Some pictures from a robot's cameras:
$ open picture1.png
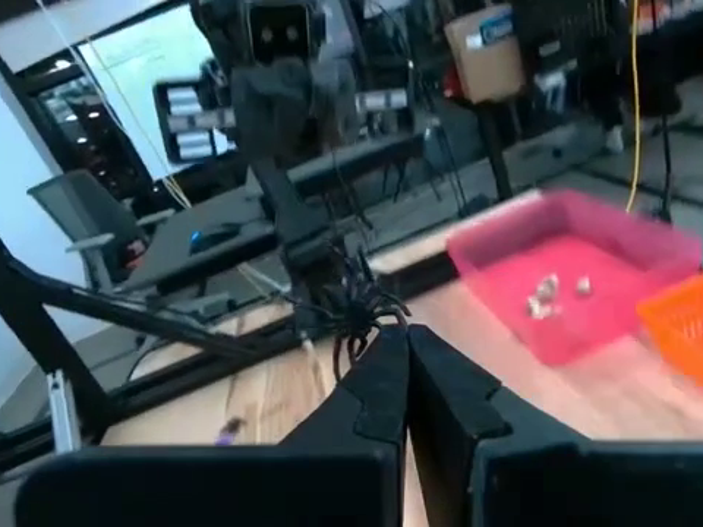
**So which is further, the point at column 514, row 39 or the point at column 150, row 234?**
The point at column 150, row 234

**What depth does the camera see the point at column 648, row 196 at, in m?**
About 2.39 m

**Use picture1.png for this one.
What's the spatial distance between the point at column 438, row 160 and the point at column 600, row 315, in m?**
About 3.35 m

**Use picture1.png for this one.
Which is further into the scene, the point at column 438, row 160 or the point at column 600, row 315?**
The point at column 438, row 160

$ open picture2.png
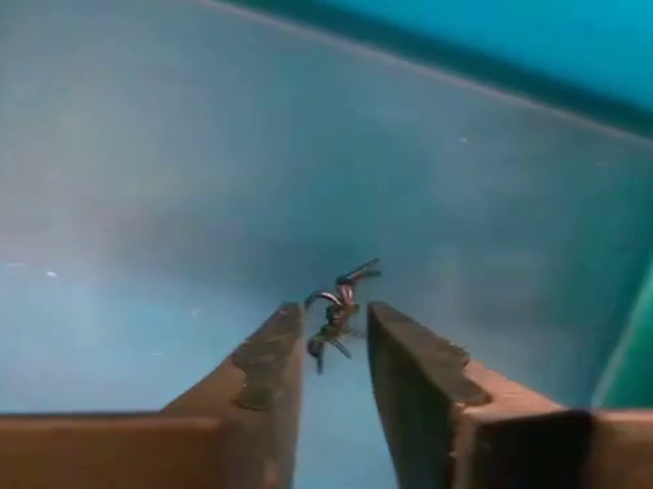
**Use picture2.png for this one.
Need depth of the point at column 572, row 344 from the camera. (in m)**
About 0.14 m

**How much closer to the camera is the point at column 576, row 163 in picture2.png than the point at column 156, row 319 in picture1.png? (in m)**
0.51 m

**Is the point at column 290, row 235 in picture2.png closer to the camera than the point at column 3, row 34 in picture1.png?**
Yes

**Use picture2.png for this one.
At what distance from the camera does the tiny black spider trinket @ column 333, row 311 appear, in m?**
About 0.14 m

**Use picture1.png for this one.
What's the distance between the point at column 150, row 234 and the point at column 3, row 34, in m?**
About 1.53 m

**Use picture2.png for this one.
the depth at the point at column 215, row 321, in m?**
About 0.13 m

